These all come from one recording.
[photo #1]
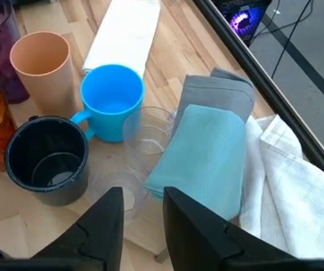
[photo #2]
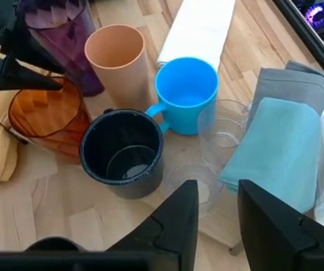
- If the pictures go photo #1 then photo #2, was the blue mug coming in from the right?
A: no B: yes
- A
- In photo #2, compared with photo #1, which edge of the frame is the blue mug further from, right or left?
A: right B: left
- B
